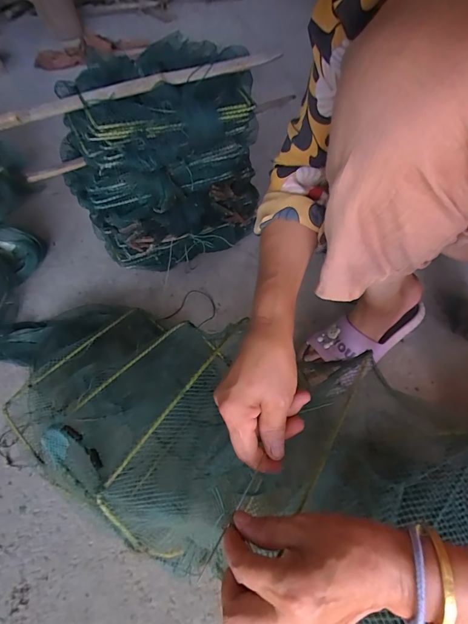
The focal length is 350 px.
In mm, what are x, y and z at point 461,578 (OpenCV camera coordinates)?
(139, 163, 213)

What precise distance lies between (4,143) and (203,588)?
0.971 metres

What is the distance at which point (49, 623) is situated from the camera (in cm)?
40.8

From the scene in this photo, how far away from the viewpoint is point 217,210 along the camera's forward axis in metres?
0.658

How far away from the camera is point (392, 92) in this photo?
17.9cm

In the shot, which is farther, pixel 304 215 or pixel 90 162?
pixel 90 162

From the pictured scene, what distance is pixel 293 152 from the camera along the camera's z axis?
377mm

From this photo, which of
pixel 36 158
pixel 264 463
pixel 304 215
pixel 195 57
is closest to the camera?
pixel 264 463

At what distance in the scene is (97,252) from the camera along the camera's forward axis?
777 millimetres

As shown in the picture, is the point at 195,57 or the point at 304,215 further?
the point at 195,57

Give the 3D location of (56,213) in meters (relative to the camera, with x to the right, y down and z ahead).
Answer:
(-0.433, -0.240, 0.851)

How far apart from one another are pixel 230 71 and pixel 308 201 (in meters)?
0.379

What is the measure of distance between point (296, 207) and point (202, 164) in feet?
0.996

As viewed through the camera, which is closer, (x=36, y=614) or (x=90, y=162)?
(x=36, y=614)

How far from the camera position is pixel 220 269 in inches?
28.43

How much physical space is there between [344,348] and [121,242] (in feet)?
1.531

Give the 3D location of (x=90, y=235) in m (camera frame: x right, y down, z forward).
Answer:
(-0.335, -0.179, 0.816)

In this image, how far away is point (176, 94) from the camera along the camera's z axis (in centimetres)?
53.2

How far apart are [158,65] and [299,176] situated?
42.3cm

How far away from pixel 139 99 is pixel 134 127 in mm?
53

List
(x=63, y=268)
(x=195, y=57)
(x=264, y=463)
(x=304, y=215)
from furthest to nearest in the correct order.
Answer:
(x=63, y=268)
(x=195, y=57)
(x=304, y=215)
(x=264, y=463)

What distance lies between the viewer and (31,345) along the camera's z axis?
62.6 centimetres

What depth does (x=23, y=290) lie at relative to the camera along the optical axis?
705 millimetres
